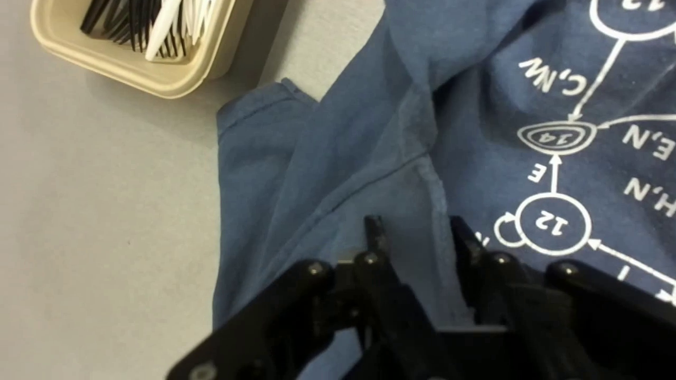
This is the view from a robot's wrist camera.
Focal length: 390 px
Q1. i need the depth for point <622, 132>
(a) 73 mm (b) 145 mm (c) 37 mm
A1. b

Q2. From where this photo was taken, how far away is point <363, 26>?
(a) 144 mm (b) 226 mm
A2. b

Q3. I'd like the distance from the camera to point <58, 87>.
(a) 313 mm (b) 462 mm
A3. a

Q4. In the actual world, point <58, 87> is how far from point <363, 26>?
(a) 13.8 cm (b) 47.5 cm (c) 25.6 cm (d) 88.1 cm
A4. c

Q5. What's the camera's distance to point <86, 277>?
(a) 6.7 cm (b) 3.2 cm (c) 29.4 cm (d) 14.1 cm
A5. c

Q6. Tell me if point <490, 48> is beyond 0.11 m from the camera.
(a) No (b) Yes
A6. b

